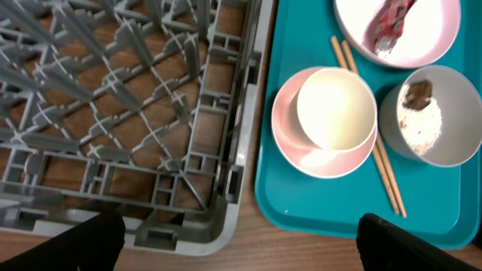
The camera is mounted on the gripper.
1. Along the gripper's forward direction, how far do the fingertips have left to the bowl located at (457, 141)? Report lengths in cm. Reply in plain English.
Looking down the gripper's axis, the fingertips are behind the bowl located at (457, 141) by 20.2 centimeters.
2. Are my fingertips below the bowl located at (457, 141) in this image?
Yes.
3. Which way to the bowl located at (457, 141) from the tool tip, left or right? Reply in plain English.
Relative to the gripper, the bowl located at (457, 141) is on the right.
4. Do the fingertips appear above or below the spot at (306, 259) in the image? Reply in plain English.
The fingertips appear above the spot at (306, 259) in the image.
